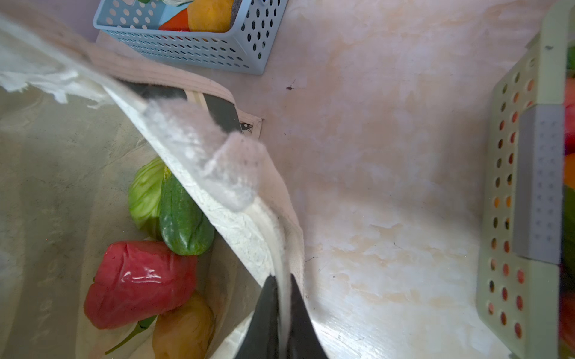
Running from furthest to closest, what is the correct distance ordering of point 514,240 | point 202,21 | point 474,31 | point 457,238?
point 202,21 → point 474,31 → point 457,238 → point 514,240

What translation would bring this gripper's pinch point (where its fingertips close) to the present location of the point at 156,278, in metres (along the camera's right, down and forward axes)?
(-0.097, 0.030, 0.066)

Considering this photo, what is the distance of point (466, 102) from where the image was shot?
0.634 ft

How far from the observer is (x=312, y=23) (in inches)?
10.65

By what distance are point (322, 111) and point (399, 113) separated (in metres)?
0.082

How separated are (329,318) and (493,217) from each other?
16.5cm

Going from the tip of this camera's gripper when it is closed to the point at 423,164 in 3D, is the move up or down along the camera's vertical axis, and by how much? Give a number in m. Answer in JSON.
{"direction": "up", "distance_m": 0.056}

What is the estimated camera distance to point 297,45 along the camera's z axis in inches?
10.77

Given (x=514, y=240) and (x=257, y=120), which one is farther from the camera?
(x=257, y=120)

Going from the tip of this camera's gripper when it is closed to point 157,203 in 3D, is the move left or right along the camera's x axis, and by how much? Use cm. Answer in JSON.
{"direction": "left", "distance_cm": 11.0}

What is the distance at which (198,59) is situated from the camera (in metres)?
0.307

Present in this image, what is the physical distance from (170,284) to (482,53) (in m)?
0.346

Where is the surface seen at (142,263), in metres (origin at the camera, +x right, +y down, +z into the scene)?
(-0.109, 0.069, 0.160)

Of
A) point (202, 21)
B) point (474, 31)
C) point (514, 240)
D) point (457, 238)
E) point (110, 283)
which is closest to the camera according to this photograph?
point (514, 240)

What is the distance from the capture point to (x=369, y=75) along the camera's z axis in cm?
23.1

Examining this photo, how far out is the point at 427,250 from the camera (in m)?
0.185

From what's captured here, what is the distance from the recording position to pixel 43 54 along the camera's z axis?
63 millimetres

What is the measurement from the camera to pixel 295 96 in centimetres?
26.2

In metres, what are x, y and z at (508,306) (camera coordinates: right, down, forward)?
(0.142, 0.079, 0.125)

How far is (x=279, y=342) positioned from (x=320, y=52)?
0.280m

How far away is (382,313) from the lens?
19.0 cm

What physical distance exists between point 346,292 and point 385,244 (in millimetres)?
60

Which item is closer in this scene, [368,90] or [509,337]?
[509,337]

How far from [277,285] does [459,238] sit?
18.9 centimetres

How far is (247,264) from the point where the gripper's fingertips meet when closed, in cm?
1.8

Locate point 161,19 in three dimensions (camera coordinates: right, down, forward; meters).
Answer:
(-0.231, -0.277, 0.392)

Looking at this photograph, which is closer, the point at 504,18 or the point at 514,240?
the point at 514,240
